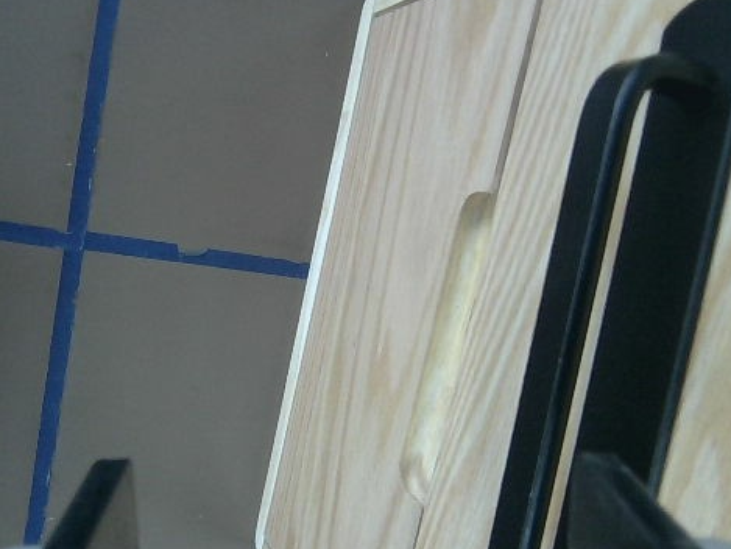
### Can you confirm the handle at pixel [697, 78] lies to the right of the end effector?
yes

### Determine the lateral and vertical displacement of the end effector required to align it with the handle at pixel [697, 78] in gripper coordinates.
right by 8.8 cm and up by 8.8 cm

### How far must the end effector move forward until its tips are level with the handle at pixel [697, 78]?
4.5 cm

